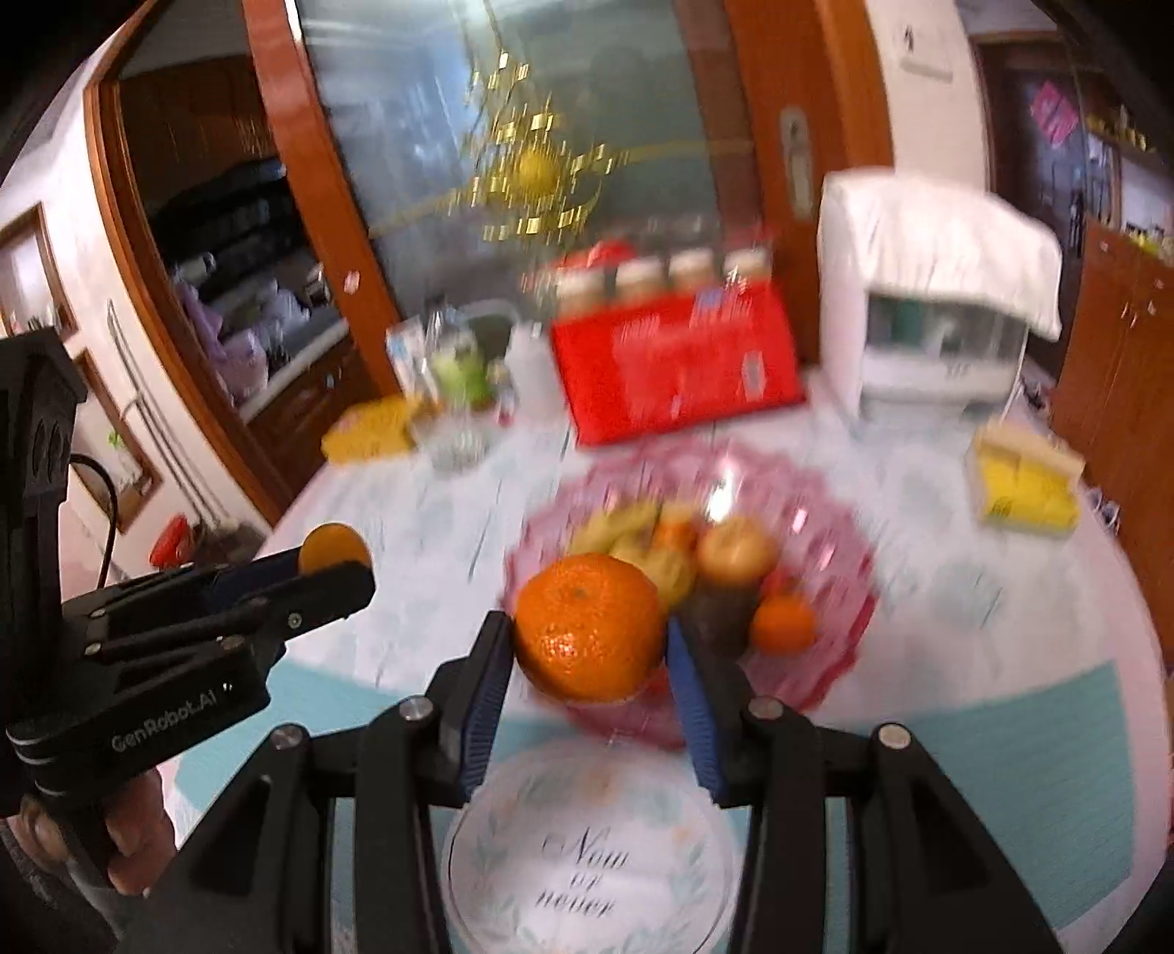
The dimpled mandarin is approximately 4.0 centimeters in width.
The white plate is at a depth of 24.4 centimeters.
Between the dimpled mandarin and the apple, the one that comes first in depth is the dimpled mandarin.
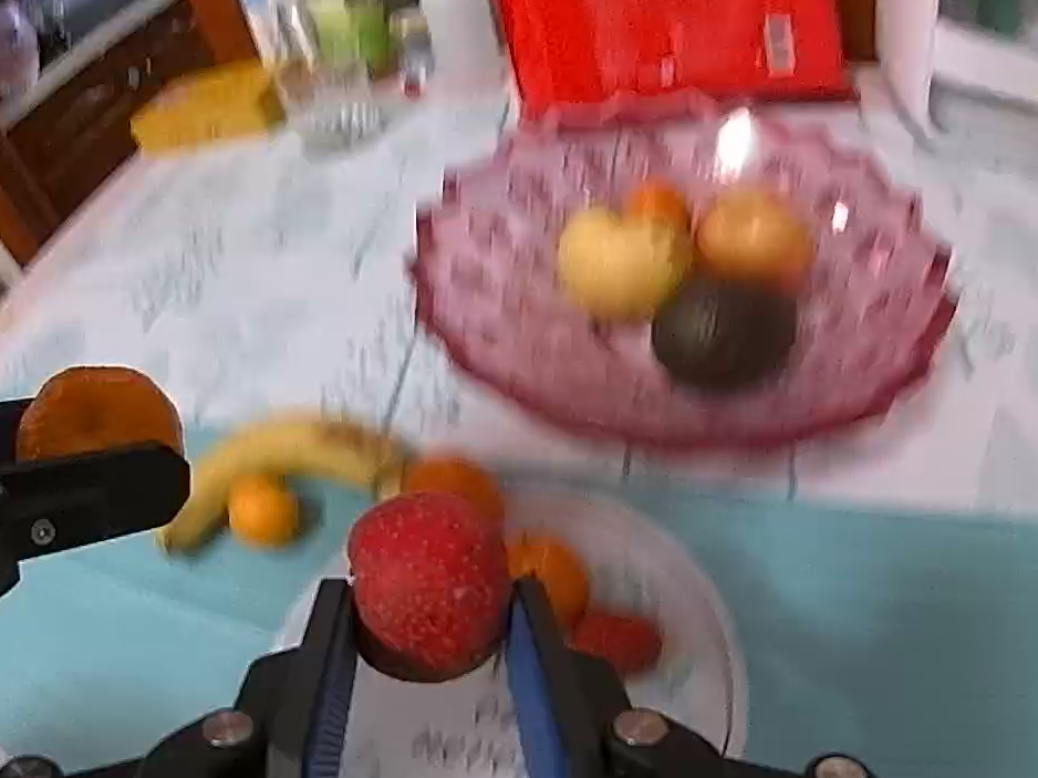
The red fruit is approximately 2.6 centimeters in width.
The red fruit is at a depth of 10.5 centimeters.
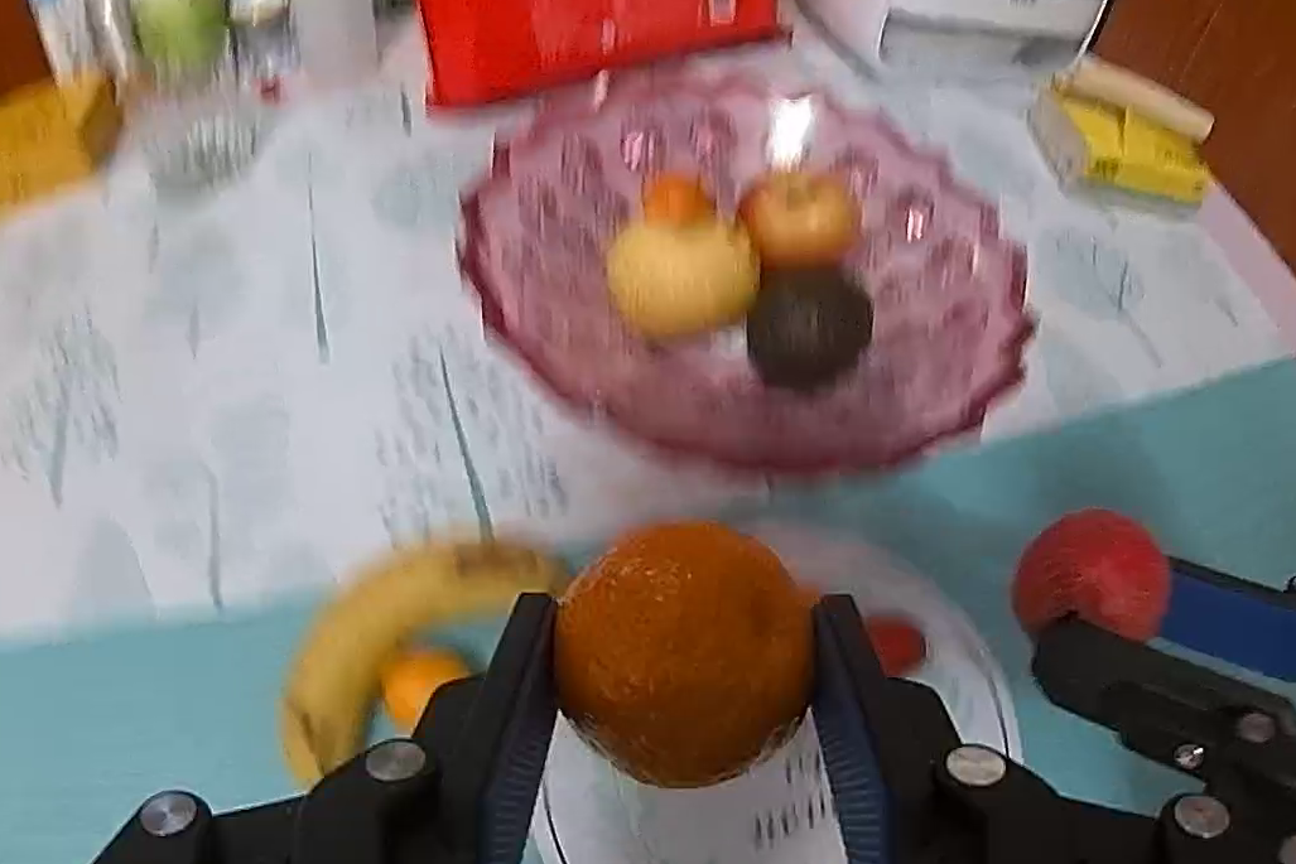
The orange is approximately 3.7 centimeters in width.
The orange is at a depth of 10.0 centimeters.
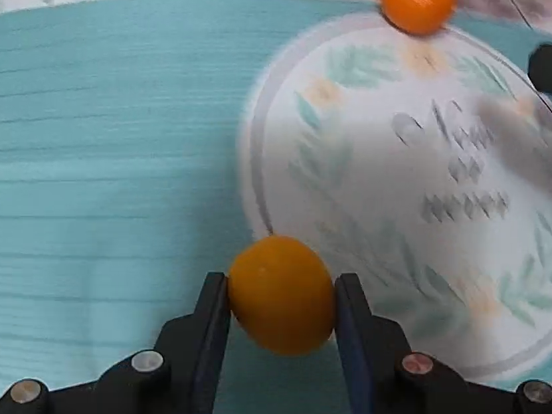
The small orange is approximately 3.0 centimeters in width.
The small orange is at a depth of 10.9 centimeters.
